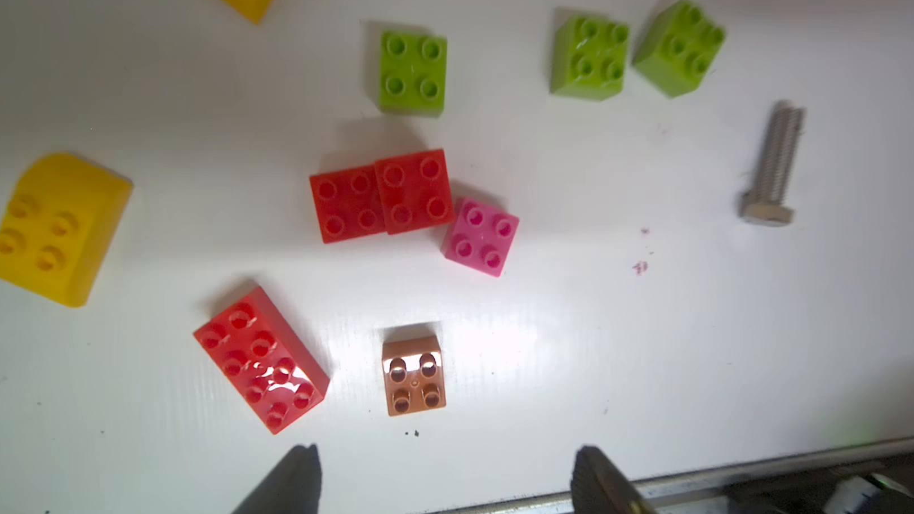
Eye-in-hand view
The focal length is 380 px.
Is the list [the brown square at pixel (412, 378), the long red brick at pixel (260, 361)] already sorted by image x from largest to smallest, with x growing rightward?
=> Yes
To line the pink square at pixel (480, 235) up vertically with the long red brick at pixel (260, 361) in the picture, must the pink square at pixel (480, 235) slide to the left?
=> Yes
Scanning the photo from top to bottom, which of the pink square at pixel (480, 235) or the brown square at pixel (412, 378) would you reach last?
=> The brown square
